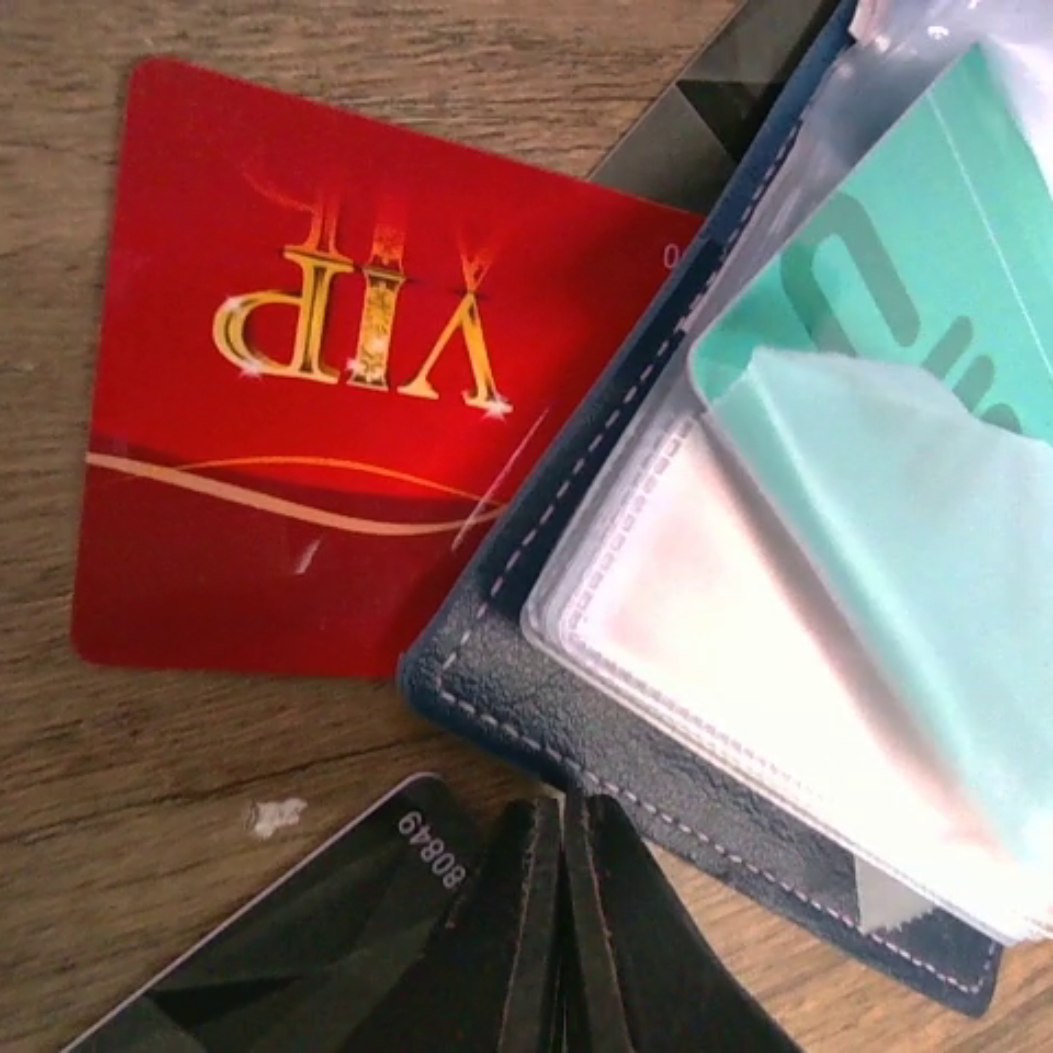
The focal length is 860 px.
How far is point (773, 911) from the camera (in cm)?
10.8
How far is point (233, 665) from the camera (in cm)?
8.4
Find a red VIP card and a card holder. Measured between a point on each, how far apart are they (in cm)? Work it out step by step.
Red VIP card: pixel (365, 312), depth ≈ 8.3 cm
Card holder: pixel (472, 674), depth ≈ 8.8 cm
Gap across the image ≈ 3.7 cm
Depth gap = 8.8 - 8.3 = 0.5 cm
Distance = √(gap across the image² + depth gap²) = √(3.7² + 0.5²) = 3.7 cm
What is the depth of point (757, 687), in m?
0.09
